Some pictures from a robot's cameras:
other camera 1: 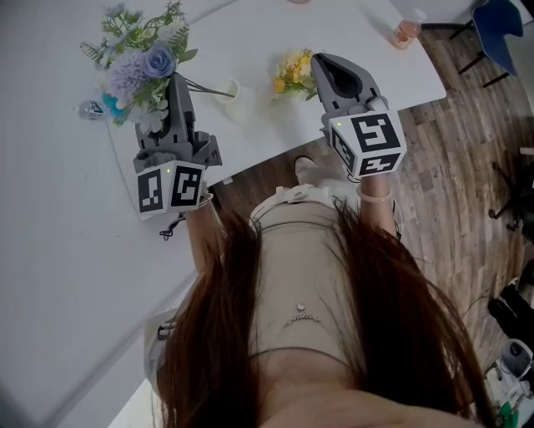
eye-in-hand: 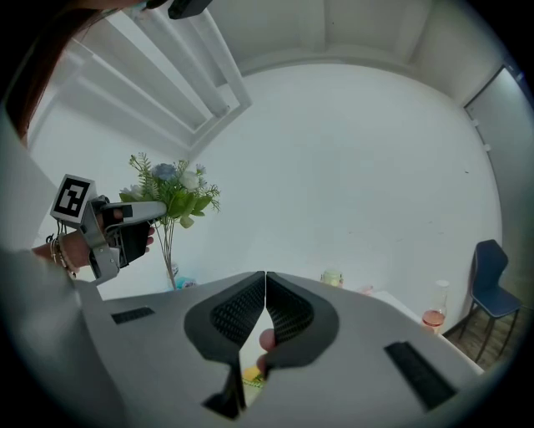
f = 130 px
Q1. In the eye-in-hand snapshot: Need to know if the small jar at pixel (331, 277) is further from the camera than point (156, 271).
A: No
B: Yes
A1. A: No

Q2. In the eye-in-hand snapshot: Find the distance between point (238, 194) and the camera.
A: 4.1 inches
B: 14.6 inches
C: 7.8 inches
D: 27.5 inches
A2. D: 27.5 inches

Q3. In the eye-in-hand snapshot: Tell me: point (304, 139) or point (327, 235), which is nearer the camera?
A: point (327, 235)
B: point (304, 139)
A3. A: point (327, 235)

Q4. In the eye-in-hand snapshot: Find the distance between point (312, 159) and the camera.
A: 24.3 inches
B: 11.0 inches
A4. A: 24.3 inches

